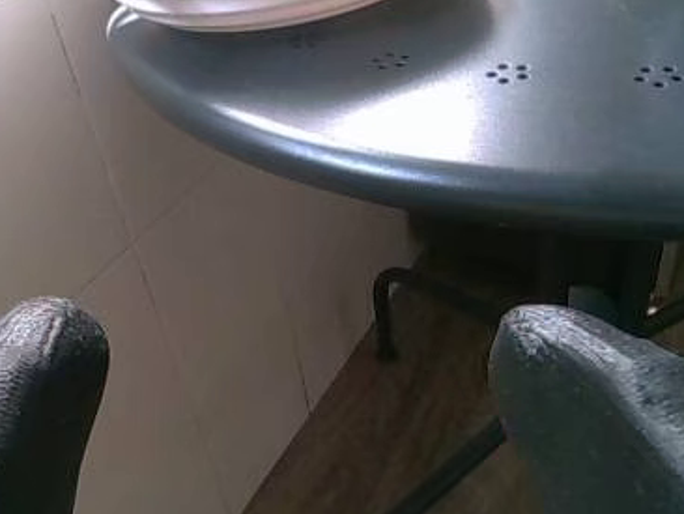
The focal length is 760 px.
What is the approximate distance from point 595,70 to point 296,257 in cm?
63.2

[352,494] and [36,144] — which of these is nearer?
[36,144]

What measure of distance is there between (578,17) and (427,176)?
12.6 centimetres

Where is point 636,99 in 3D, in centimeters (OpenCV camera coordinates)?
(10.0, -5.4, 27.8)

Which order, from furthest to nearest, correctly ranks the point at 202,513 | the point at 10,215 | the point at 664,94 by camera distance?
the point at 202,513
the point at 10,215
the point at 664,94

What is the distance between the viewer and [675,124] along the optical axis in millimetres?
263

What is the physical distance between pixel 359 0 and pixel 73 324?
0.290 meters

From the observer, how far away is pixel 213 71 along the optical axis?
0.347 meters

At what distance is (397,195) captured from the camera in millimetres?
272

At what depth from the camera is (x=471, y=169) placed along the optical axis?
10.23 inches

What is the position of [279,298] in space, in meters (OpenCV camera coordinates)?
(-0.074, 0.048, 0.897)

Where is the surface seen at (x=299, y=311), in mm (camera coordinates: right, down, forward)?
(-53, 66, 943)

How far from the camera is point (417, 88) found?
0.307 metres

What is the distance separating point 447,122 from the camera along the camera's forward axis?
0.284 metres

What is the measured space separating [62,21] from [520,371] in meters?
0.529

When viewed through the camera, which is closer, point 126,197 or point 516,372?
point 516,372

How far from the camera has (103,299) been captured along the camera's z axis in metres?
0.645

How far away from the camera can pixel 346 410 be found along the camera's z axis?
0.994 metres

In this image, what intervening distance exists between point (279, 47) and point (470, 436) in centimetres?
70.5

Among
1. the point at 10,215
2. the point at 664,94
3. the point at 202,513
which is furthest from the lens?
the point at 202,513

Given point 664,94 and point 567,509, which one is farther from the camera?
point 664,94

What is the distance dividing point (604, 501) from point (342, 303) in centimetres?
95.3

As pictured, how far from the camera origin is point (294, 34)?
365 millimetres
